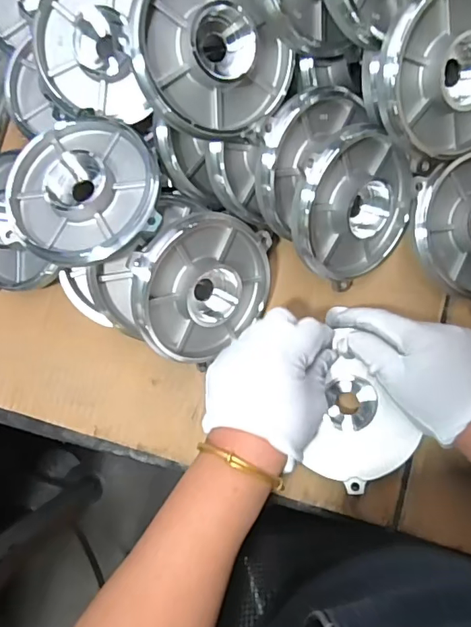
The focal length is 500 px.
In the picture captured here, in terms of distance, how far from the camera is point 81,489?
108.7 cm

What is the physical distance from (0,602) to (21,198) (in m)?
0.966

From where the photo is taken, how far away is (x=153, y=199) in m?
0.342

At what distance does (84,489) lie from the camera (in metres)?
1.093

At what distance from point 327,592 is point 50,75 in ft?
1.384

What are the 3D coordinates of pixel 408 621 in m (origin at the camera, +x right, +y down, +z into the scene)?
(0.067, 0.120, 0.196)

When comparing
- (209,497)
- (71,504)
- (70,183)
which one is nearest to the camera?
(209,497)

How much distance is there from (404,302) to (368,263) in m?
0.045

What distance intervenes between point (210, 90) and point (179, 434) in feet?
0.856

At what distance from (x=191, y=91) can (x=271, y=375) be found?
195 millimetres

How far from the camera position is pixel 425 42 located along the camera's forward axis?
326 millimetres

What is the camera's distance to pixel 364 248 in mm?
397

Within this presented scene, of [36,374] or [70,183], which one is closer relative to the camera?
[70,183]

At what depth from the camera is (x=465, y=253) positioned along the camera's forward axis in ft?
1.262

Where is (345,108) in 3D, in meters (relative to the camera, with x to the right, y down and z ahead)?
(0.082, -0.153, 0.372)

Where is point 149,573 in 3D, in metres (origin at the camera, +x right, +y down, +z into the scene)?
(-0.050, 0.150, 0.285)

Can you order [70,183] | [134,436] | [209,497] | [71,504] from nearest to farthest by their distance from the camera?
[209,497] → [70,183] → [134,436] → [71,504]

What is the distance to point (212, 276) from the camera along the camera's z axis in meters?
0.373

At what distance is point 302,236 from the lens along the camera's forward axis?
0.344m

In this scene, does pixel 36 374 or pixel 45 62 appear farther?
pixel 36 374

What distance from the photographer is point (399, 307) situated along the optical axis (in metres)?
0.411

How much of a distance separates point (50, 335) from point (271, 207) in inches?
8.50
